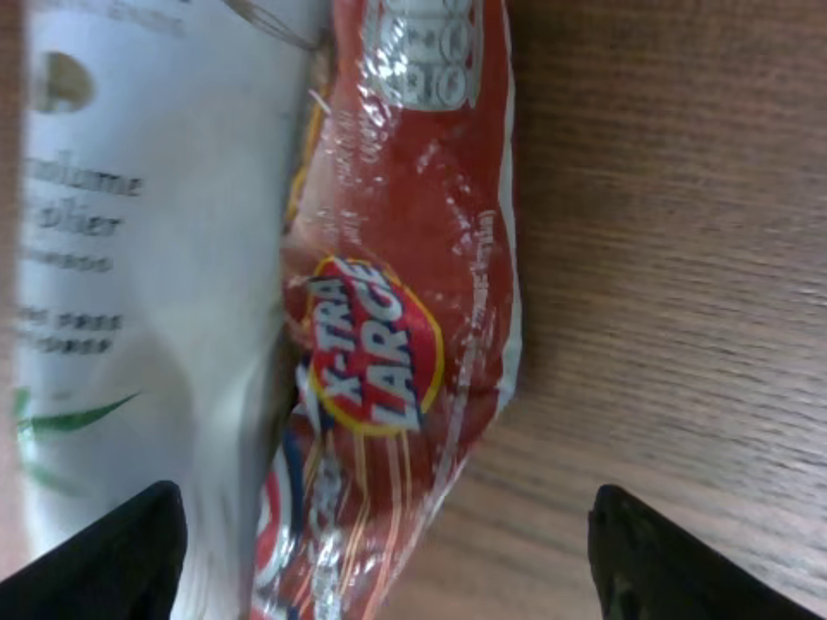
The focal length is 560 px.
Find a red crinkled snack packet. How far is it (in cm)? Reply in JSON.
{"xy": [398, 252], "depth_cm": 8.1}
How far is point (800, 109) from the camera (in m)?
0.086
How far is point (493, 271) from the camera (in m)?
0.081
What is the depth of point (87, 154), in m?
0.073
